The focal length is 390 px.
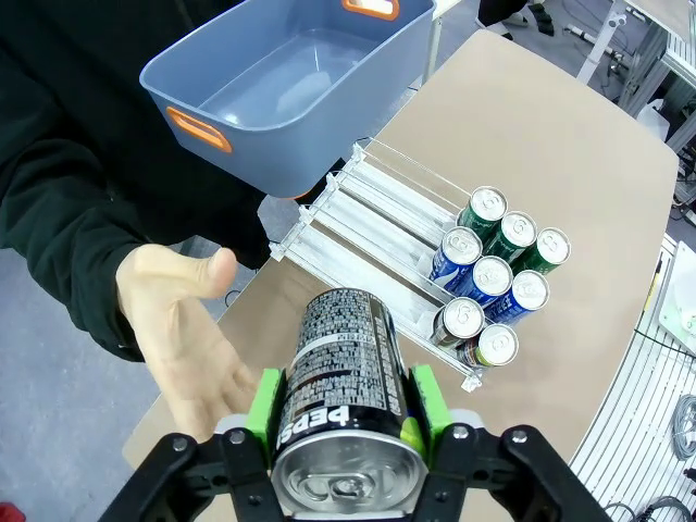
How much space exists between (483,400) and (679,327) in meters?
0.581

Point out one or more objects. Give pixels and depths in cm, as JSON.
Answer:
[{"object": "black Pepsi can", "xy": [346, 401], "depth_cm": 11.9}]

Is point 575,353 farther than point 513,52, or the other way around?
point 513,52

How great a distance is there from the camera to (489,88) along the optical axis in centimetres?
74.0

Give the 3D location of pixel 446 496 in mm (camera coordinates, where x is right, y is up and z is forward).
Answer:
(25, -60, 86)

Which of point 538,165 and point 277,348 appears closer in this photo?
point 277,348

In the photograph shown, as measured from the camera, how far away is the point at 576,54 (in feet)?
6.519

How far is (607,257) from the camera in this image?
0.612 metres

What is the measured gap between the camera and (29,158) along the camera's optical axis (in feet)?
1.020

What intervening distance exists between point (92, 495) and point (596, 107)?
2239 mm

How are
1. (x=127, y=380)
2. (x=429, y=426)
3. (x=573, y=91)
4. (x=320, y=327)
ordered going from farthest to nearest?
1. (x=127, y=380)
2. (x=573, y=91)
3. (x=320, y=327)
4. (x=429, y=426)

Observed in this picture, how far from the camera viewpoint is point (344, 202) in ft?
2.141

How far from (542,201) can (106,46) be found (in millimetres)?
721

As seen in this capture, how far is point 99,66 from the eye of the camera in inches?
14.03

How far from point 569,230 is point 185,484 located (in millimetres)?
706

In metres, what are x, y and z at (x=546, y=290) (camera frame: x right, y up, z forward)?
(0.249, -0.035, 0.452)

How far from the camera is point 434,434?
11.7 cm

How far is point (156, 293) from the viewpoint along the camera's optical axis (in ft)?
0.755
